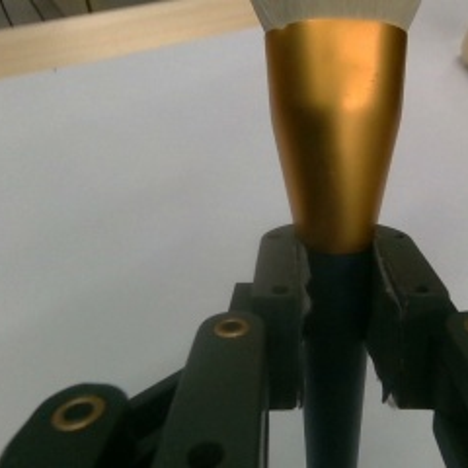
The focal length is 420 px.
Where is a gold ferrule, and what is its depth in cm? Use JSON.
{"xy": [334, 57], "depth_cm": 6.8}
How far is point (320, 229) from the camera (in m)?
0.08
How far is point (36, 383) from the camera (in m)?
0.17
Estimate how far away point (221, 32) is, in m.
0.37
